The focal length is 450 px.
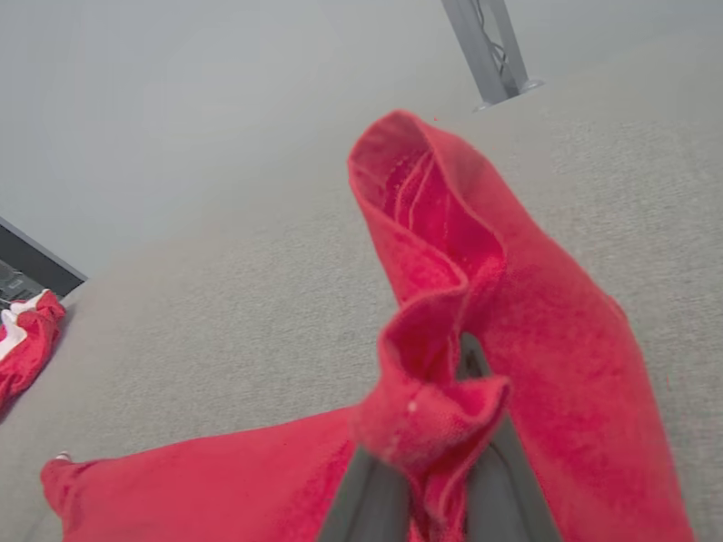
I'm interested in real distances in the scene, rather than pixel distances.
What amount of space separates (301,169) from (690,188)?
68.1cm

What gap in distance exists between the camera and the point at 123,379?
0.375 metres

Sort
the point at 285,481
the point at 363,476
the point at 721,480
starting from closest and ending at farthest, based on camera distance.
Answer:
the point at 363,476
the point at 721,480
the point at 285,481

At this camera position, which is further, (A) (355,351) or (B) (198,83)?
(B) (198,83)

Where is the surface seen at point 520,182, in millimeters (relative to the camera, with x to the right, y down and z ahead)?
(99, -55, 269)

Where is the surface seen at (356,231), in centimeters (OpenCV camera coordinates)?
(-0.3, -2.9, 33.6)

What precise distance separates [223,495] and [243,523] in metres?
0.022

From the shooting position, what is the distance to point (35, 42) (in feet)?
2.356

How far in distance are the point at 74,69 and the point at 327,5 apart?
16.36 inches

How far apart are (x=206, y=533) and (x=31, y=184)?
38.05 inches

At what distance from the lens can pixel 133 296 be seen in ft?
1.623

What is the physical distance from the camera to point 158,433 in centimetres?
30.5

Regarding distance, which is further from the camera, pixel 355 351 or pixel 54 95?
pixel 54 95

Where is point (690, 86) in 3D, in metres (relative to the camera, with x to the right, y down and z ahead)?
(0.202, -0.115, 0.247)

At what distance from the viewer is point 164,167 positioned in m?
0.859

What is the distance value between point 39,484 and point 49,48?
0.652 m

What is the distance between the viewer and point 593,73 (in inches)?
12.62

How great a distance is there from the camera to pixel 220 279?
40.5cm

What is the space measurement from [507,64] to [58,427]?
65.2 cm

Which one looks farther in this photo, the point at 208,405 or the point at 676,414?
the point at 208,405

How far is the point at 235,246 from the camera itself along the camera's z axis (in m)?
0.438

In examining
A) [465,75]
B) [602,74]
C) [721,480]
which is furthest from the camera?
[465,75]

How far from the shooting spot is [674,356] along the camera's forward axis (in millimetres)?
153
